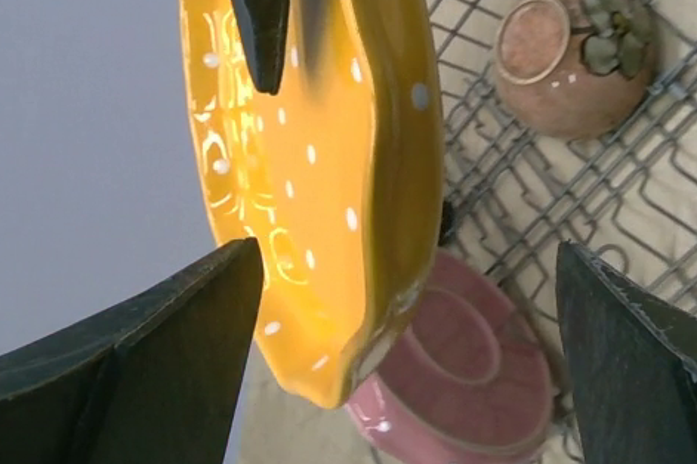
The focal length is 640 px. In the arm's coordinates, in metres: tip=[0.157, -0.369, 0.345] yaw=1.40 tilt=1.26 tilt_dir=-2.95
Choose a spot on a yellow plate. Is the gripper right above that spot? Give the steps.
Yellow plate: at (318, 157)
Spot straight below the gripper: (407, 251)
Error right in the picture ≈ -0.052 m
Error up in the picture ≈ 0.033 m
Picture right, in the arm's axes = (cos(yaw), sin(yaw)) = (cos(1.40), sin(1.40)) = (0.170, 0.985)
Picture up, in the arm's axes = (-sin(yaw), cos(yaw)) = (-0.985, 0.170)
Move = error right × picture right + error up × picture up = -0.052 × (0.170, 0.985) + 0.033 × (-0.985, 0.170) = (-0.041, -0.046) m
Target = tip + move = (0.157, -0.369) + (-0.041, -0.046) = (0.116, -0.415) m
Length of the move = √((-0.041)² + (-0.046)²) = 0.062 m
Lined up (within 0.02 m)? 0.062 ≥ 0.02, so no
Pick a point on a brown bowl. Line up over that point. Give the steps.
Brown bowl: at (576, 39)
Spot straight below the gripper: (407, 251)
Error right in the picture ≈ -0.119 m (measured parallel to the ground, though from here the point appears right of the landing spot)
Error up in the picture ≈ 0.169 m
Picture right, in the arm's axes = (cos(yaw), sin(yaw)) = (cos(1.40), sin(1.40)) = (0.170, 0.985)
Picture up, in the arm's axes = (-sin(yaw), cos(yaw)) = (-0.985, 0.170)
Move = error right × picture right + error up × picture up = -0.119 × (0.170, 0.985) + 0.169 × (-0.985, 0.170) = (-0.187, -0.088) m
Target = tip + move = (0.157, -0.369) + (-0.187, -0.088) = (-0.030, -0.457) m
Length of the move = √((-0.187)² + (-0.088)²) = 0.207 m
Lined up before the move (within 0.02 m)? 0.207 ≥ 0.02, so no
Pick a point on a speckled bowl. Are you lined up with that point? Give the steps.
Speckled bowl: at (450, 408)
Spot straight below the gripper: (407, 251)
Error right in the picture ≈ -0.182 m (measured parallel to the ground, though from here the point appears right of the landing spot)
Error up in the picture ≈ -0.069 m
Picture right, in the arm's axes = (cos(yaw), sin(yaw)) = (cos(1.40), sin(1.40)) = (0.170, 0.985)
Picture up, in the arm's axes = (-sin(yaw), cos(yaw)) = (-0.985, 0.170)
Move = error right × picture right + error up × picture up = -0.182 × (0.170, 0.985) + (-0.069) × (-0.985, 0.170) = (0.037, -0.191) m
Target = tip + move = (0.157, -0.369) + (0.037, -0.191) = (0.194, -0.560) m
Length of the move = √(0.037² + (-0.191)²) = 0.195 m
Lined up (within 0.02 m)? 0.195 ≥ 0.02, so no
